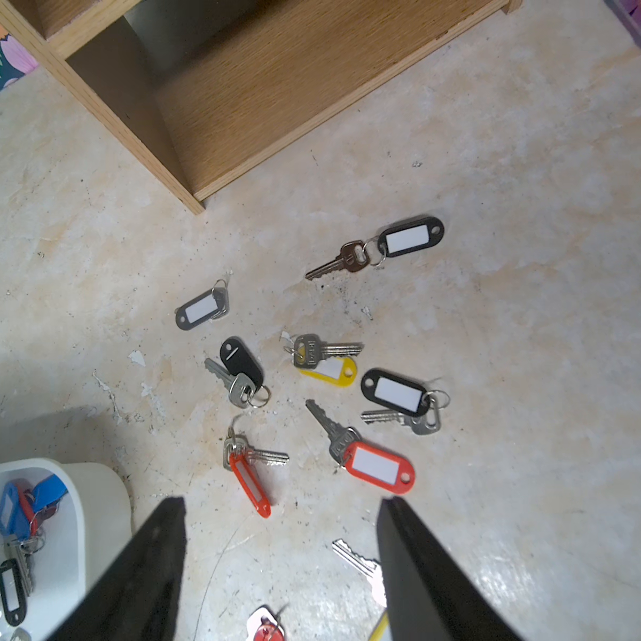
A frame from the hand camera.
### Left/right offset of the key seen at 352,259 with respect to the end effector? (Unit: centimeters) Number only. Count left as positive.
-6.4

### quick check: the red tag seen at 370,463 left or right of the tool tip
right

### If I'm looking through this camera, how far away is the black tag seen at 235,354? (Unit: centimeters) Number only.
30.1

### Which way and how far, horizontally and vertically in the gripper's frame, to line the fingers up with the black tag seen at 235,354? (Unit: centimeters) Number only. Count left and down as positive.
[3.1, 7.6]

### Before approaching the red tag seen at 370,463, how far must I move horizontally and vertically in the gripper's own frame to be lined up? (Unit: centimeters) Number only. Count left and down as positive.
[-6.9, 11.3]

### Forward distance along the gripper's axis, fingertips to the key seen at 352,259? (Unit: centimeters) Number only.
21.6

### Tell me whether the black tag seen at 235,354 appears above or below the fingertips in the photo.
above

